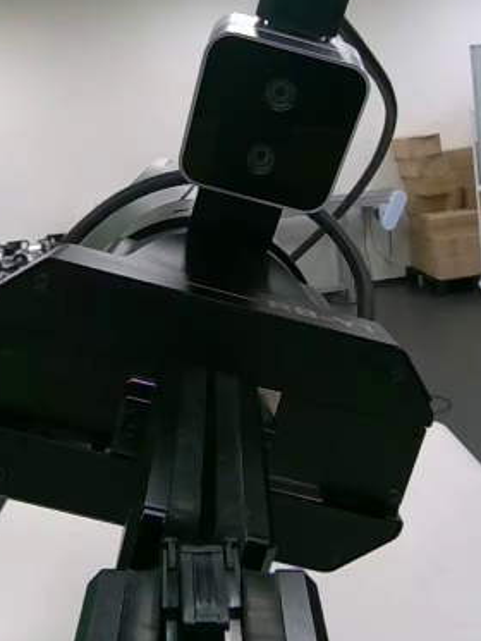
From where this photo was taken, how far away is pixel (7, 184)?
A: 7.41 m
B: 4.66 m
B

If you measured from the camera, would pixel (12, 597) or pixel (30, 47) be closer?
A: pixel (30, 47)
B: pixel (12, 597)
B

Say the depth of pixel (378, 399).
A: 0.34 m
B: 0.17 m
B

